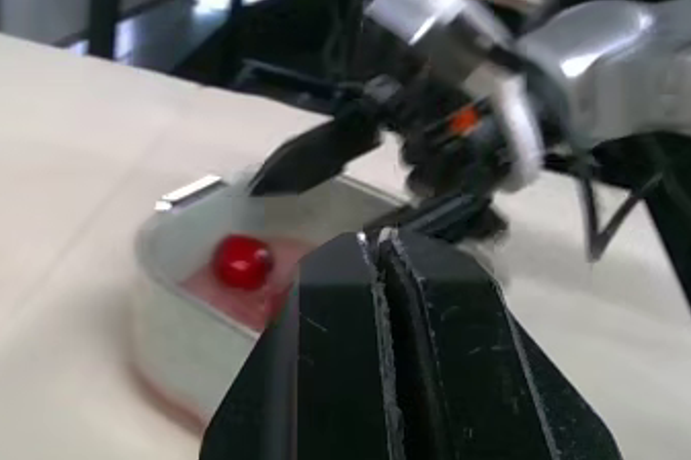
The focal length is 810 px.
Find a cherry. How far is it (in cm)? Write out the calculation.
Location: (245, 259)
Edge pixels: (213, 255), (271, 269)
Size in the image = √((271 - 213)² + (269 - 255)²) = 60 px
Actual size ≈ 2.9 cm
Distance = focal length × actual size / size in the image = 810 × 2.9 / 60 = 39.1 cm
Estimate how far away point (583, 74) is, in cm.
36.3
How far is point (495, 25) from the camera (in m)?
0.355
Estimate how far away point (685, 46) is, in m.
0.355
